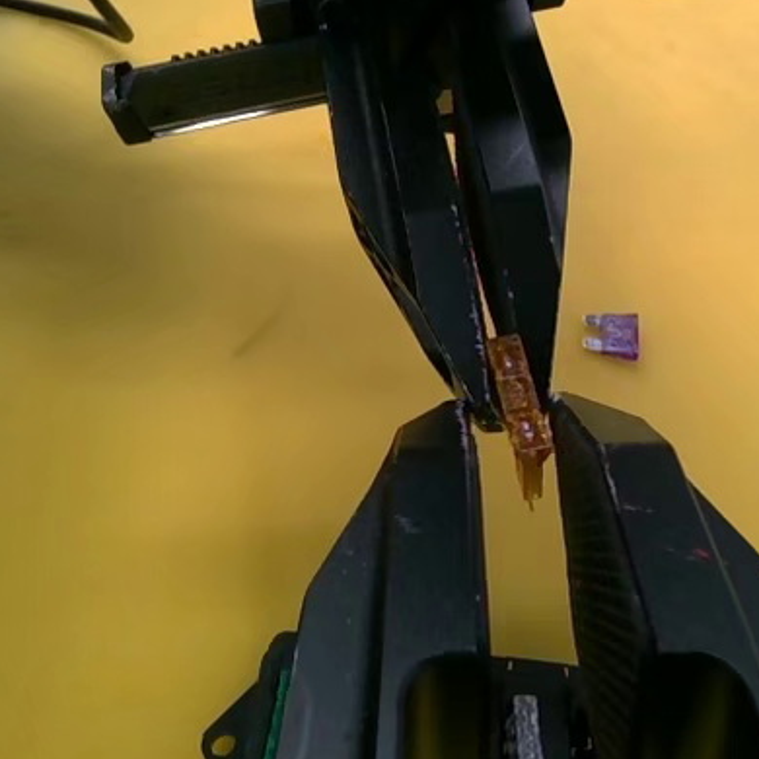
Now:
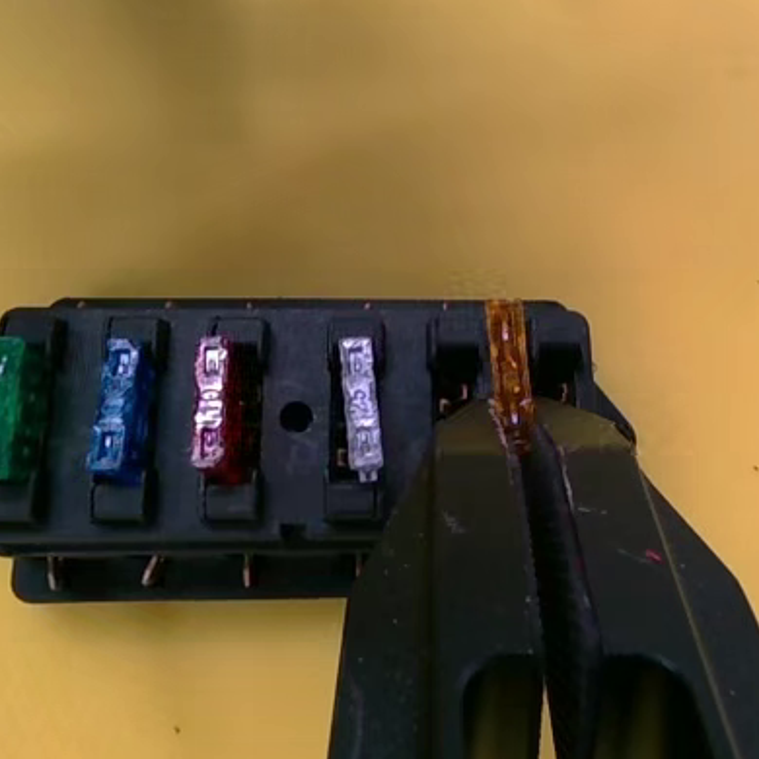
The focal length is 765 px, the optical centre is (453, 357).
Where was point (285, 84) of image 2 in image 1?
hidden
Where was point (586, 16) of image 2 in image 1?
hidden
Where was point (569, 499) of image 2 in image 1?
on the gripper
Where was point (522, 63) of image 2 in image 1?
hidden
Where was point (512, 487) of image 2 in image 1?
on the gripper
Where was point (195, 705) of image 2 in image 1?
out of view
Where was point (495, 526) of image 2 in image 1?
on the gripper
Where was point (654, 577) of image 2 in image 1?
on the gripper
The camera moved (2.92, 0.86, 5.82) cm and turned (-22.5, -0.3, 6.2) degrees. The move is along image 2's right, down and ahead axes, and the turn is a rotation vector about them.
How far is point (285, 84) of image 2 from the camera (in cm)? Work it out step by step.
Same point in image 1: hidden, so can't triangulate
Depth: about 14.9 cm
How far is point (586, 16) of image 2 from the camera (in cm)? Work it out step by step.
Same point in image 1: hidden, so can't triangulate
Depth: about 16.1 cm
